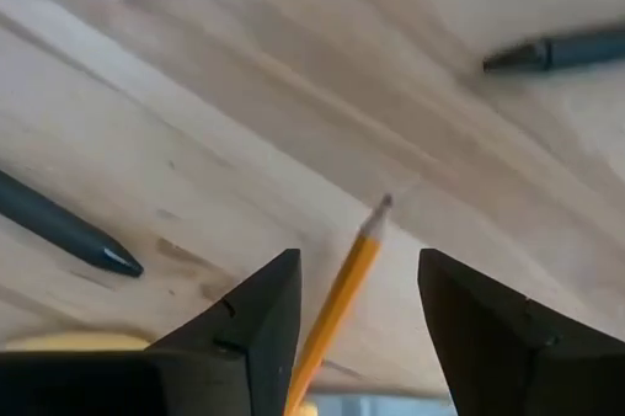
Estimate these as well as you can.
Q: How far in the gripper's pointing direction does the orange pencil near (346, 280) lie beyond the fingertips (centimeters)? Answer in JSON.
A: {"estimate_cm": 1.0}
